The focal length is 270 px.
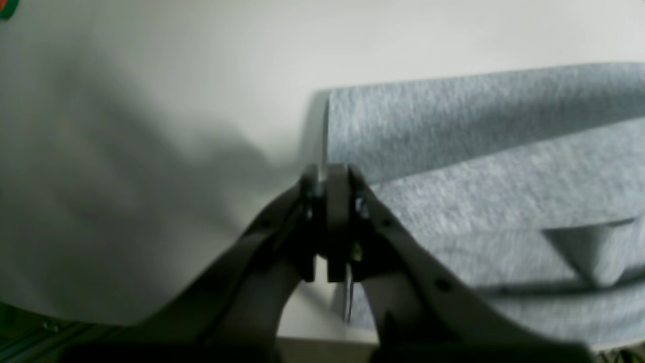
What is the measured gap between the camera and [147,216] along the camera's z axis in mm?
278

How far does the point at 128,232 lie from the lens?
28.6cm

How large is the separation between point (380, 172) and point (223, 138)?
14.0 centimetres

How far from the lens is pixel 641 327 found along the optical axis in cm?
17.0

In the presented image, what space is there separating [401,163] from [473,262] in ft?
0.29

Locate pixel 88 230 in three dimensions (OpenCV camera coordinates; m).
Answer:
(-0.263, 0.050, 0.297)

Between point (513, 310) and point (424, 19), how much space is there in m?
0.21

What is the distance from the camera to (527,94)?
6.58 inches

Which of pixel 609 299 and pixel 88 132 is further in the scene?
pixel 88 132

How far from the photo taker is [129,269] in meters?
0.29

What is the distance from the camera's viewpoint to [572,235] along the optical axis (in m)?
0.17

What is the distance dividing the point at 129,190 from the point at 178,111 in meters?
0.10

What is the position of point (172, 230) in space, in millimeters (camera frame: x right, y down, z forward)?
(-155, 45, 272)

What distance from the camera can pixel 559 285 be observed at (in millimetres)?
182

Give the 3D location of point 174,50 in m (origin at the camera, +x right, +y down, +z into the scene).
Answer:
(-0.136, -0.119, 0.241)

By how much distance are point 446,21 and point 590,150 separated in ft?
0.39

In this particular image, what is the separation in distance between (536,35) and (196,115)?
259mm

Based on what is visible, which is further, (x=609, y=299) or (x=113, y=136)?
(x=113, y=136)

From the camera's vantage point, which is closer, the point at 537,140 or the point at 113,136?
the point at 537,140

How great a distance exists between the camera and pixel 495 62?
0.561 ft

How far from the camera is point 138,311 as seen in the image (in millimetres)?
295
